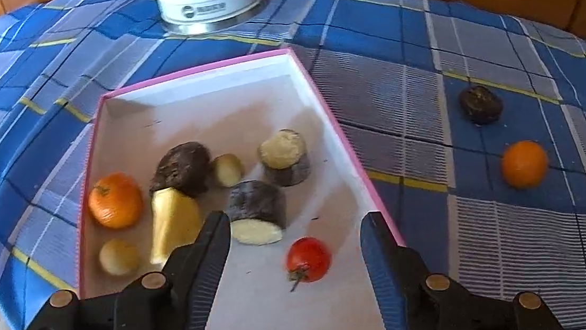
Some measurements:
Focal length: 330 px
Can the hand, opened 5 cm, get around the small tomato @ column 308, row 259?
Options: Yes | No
Yes
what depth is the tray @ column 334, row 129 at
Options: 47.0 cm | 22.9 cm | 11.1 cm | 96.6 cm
22.9 cm
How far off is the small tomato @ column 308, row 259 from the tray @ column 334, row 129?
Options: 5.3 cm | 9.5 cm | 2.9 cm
9.5 cm
